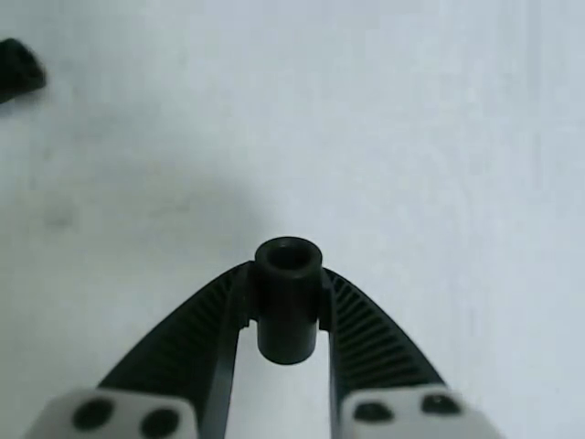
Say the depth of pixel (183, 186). 159 millimetres
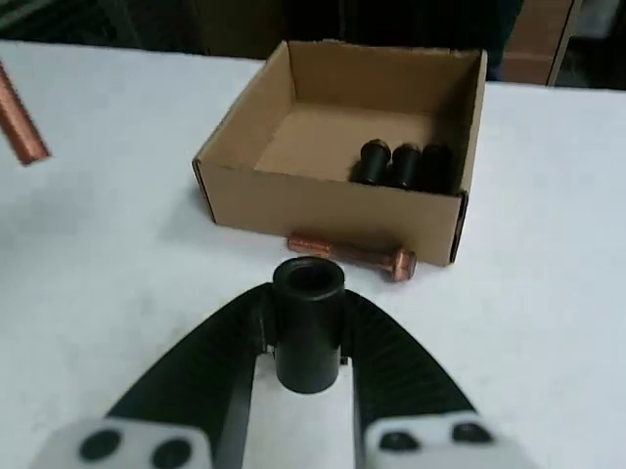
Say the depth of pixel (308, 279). 129 millimetres
